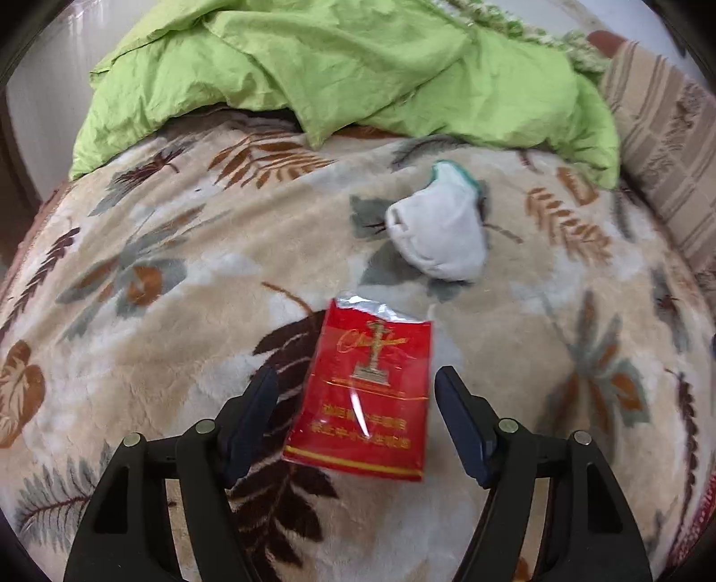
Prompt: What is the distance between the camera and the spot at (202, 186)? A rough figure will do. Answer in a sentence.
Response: From the lens, the spot at (202, 186) is about 22 centimeters away.

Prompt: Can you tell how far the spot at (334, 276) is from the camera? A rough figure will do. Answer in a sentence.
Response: Looking through the camera, the spot at (334, 276) is about 17 centimeters away.

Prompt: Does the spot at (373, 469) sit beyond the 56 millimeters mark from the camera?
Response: yep

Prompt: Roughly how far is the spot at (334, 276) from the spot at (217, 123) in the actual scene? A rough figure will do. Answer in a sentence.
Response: The segment joining the spot at (334, 276) and the spot at (217, 123) has a length of 32 centimeters.

